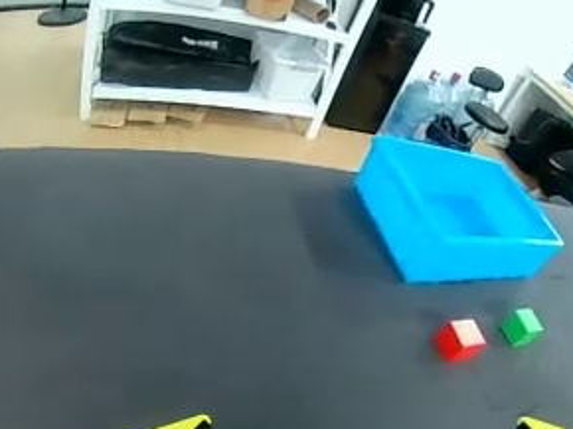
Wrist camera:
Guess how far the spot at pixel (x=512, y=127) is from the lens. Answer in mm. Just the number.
2735
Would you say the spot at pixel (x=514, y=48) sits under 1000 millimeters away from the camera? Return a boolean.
False
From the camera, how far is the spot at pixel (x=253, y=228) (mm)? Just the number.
400
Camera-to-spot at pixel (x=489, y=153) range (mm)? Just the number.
2771
